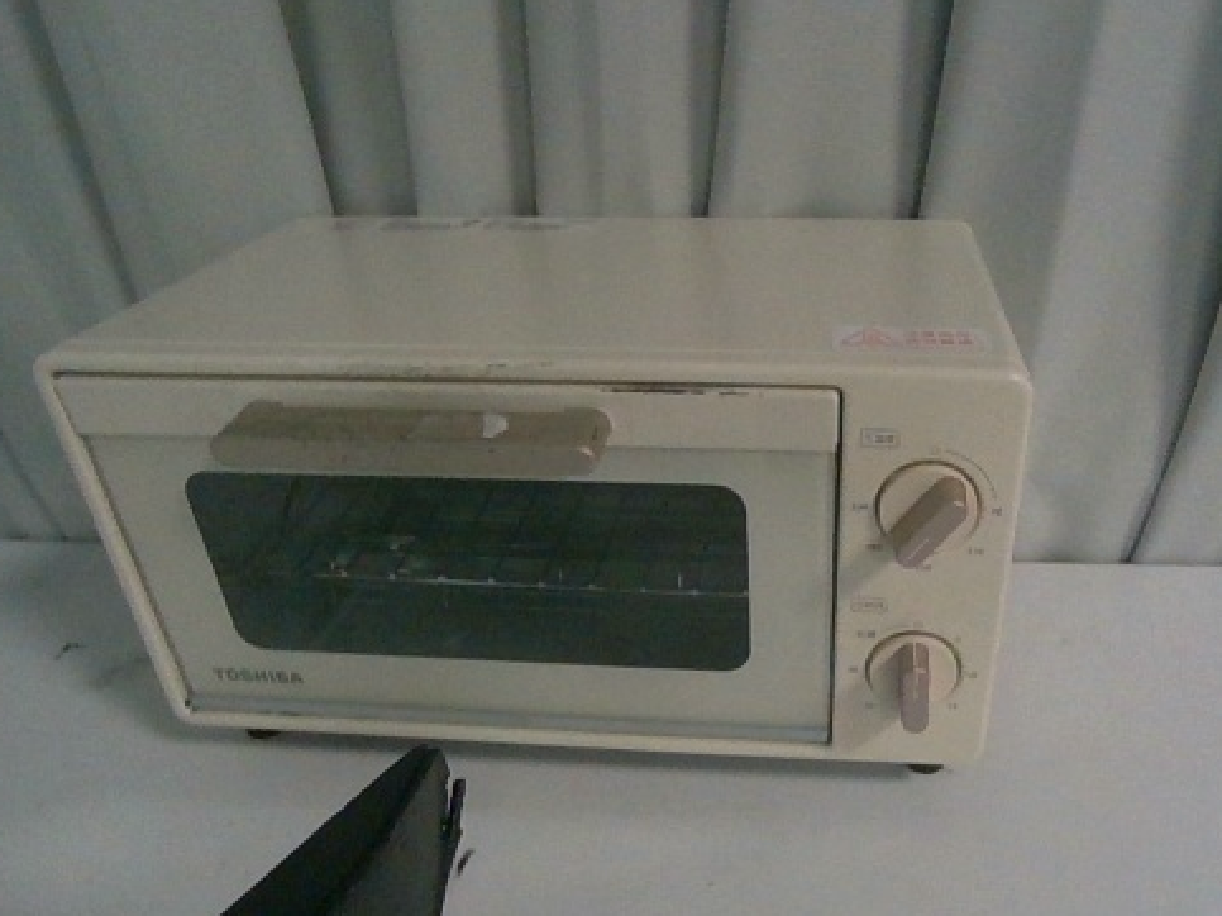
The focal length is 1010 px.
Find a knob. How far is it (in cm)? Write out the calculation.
Location: (914, 669)
Endpoints: (887, 699), (948, 646)
Size in the image = √((948 - 887)² + (699 - 646)²) = 81 px
Real size ≈ 3.3 cm
Depth = focal length × real size / size in the image = 1010 × 3.3 / 81 = 41.1 cm
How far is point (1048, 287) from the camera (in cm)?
50.8
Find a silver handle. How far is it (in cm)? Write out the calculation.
Location: (279, 439)
Endpoints: (216, 437), (606, 443)
Size in the image = √((606 - 216)² + (443 - 437)²) = 390 px
Real size ≈ 14.0 cm
Depth = focal length × real size / size in the image = 1010 × 14.0 / 390 = 36.3 cm
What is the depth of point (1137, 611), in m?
0.568
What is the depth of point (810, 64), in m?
0.468
